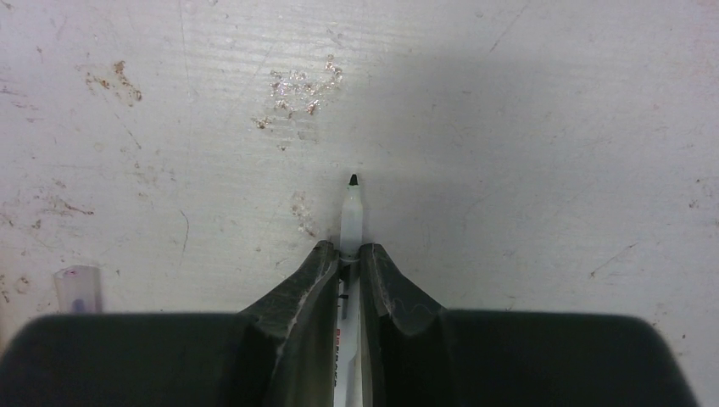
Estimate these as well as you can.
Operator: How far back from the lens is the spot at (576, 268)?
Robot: about 14.9 cm
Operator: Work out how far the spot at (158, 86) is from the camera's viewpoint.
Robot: about 13.7 cm
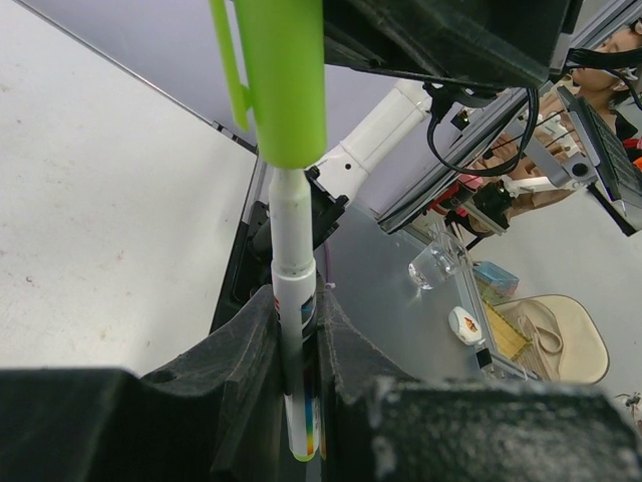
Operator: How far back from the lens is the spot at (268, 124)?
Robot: about 6.6 cm
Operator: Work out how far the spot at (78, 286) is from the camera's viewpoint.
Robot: about 40.7 cm
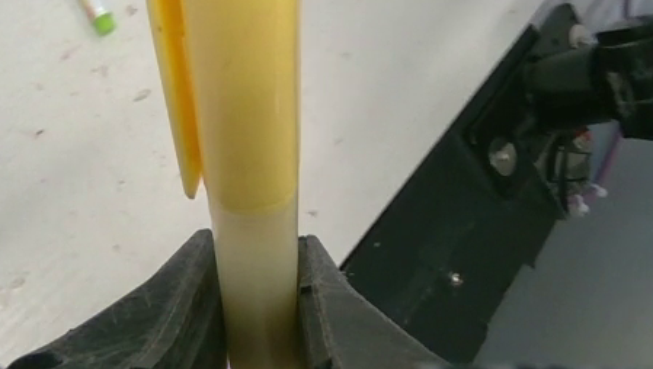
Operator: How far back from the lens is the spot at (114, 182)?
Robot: about 30.7 cm
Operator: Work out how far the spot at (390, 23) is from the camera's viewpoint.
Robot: about 43.8 cm
